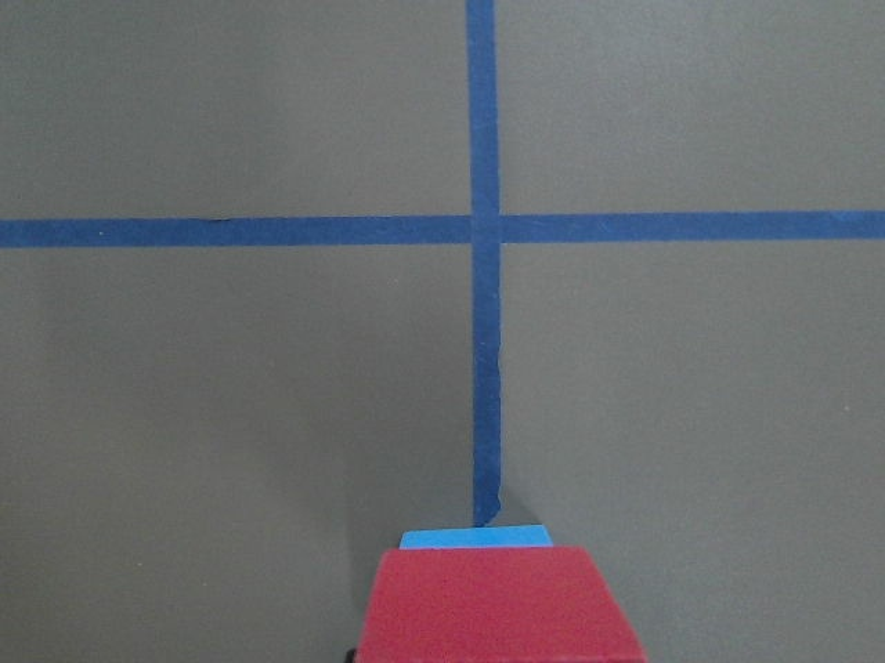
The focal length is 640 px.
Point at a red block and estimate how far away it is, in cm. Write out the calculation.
Location: (498, 608)
Edge pixels: (369, 604), (617, 604)
Span in the image = 617 − 369 = 248 px
Real span ≈ 5.3 cm
Distance from the camera = focal length × real span / span in the image = 640 × 5.3 / 248 = 13.7 cm
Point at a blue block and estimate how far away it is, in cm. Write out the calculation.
Location: (476, 536)
Edge pixels: (401, 539), (549, 535)
Span in the image = √((549 − 401)² + (539 − 535)²) = 148 px
Real span ≈ 5.0 cm
Distance from the camera = focal length × real span / span in the image = 640 × 5.0 / 148 = 21.6 cm
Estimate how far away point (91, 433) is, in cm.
22.8
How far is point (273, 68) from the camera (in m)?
0.225
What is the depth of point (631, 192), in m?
0.225
